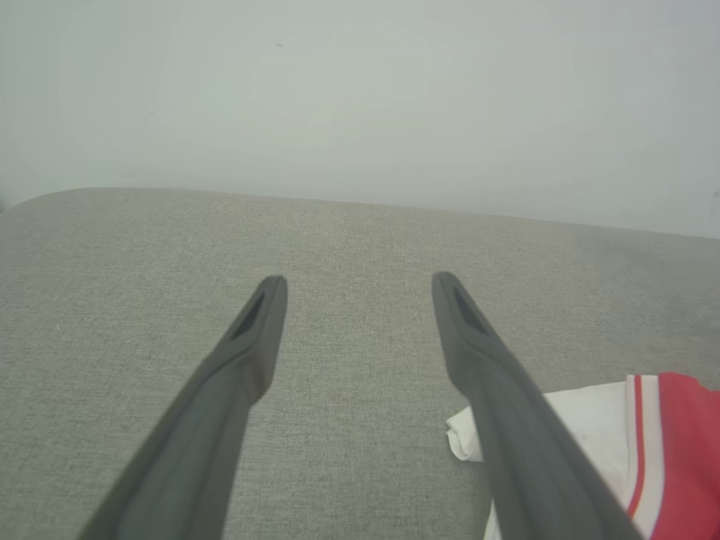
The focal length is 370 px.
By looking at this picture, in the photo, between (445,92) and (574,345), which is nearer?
(574,345)

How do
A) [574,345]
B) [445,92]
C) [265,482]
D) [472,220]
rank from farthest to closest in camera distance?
[445,92], [472,220], [574,345], [265,482]

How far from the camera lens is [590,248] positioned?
1.399 feet

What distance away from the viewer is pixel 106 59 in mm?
542

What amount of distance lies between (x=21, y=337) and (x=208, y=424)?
286mm

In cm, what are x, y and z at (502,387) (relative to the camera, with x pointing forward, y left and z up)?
(7.1, -2.8, -2.3)

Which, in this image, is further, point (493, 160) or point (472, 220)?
point (493, 160)

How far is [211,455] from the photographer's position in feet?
0.216

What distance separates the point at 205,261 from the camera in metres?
0.343

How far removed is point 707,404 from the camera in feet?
0.629

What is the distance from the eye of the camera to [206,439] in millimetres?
67

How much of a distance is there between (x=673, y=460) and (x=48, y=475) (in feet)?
1.105

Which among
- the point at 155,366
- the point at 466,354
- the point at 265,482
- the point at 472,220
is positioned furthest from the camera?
the point at 472,220

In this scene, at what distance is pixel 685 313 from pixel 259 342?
423mm

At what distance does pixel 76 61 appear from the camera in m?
0.544

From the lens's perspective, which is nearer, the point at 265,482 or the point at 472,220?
the point at 265,482

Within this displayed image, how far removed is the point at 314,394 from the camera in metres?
0.239

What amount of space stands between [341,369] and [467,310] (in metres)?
0.179

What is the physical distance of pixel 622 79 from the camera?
1.811 feet

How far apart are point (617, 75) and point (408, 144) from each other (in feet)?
1.155

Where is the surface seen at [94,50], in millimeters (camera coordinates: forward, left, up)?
(534, 394, 326)

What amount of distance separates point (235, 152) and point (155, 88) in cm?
14.7

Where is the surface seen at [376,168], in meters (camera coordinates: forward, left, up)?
(0.640, -0.029, 0.179)
